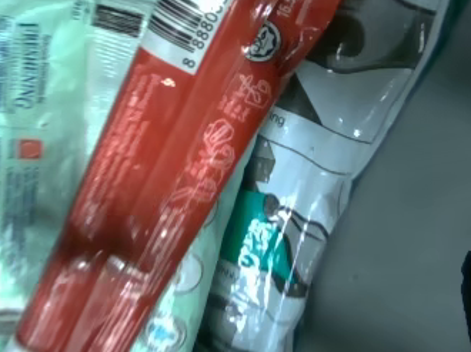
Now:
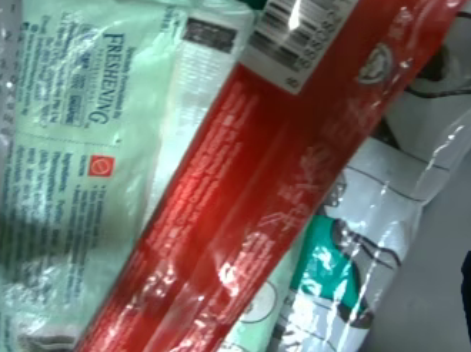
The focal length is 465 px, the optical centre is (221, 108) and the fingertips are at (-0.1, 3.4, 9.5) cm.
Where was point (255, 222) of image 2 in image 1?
[167, 197]
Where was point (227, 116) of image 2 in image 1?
[131, 97]
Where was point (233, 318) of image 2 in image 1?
[156, 287]
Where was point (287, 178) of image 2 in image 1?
[193, 154]
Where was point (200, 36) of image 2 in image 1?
[109, 22]
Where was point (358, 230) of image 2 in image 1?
[288, 204]
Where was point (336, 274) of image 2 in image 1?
[269, 247]
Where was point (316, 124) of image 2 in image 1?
[214, 102]
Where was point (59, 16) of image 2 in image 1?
out of view
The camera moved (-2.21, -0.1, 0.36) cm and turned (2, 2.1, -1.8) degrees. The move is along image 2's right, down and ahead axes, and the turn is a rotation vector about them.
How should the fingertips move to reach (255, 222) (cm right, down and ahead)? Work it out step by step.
Match in image 1: (167, 197)
Lens distortion: small
With the camera's turn undone = (167, 197) rotated by (-2, -2.1, 1.8) degrees = (146, 212)
Parallax in x = 146 - 255 = -109 px
Pixels from centre = 146 - 221 = -75 px
Depth = (focal length * move right - pixels from centre * move ahead) / parallax = (465 * (-2.21) - (-75) * 0.36) / (-109) = (-1027.65 - (-27)) / (-109) = -1000.65 / (-109) = 9.2 cm
Right of the camera = (x - centre x) * depth / focal length = (255 - 221) * 9.2 / 465 = 0.7 cm
Down from the camera = (y - centre y) * depth / focal length = (222 - 108) * 9.2 / 465 = 2.3 cm
Offset = (right, down, depth) - fingertips = (0.7, 2.3, 9.2) - (-0.1, 3.4, 9.5) = (0.8, -1.1, -0.3) cm
If I closed now, would that point be between the fingertips? maybe
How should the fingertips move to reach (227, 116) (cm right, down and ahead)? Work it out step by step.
Match in image 1: (131, 97)
Lens distortion: small
With the camera's turn undone = (131, 97) rotated by (-2, -2.1, 1.8) degrees = (113, 110)
Parallax in x = 113 - 227 = -114 px
Pixels from centre = 113 - 221 = -108 px
Depth = (focal length * move right - pixels from centre * move ahead) / parallax = (465 * (-2.21) - (-108) * 0.36) / (-114) = (-1027.65 - (-38.88)) / (-114) = -988.77 / (-114) = 8.7 cm
Right of the camera = (x - centre x) * depth / focal length = (227 - 221) * 8.7 / 465 = 0.1 cm
Down from the camera = (y - centre y) * depth / focal length = (116 - 108) * 8.7 / 465 = 0.1 cm
Offset = (right, down, depth) - fingertips = (0.1, 0.1, 8.7) - (-0.1, 3.4, 9.5) = (0.2, -3.3, -0.8) cm
If I closed now, would that point be between the fingertips? no
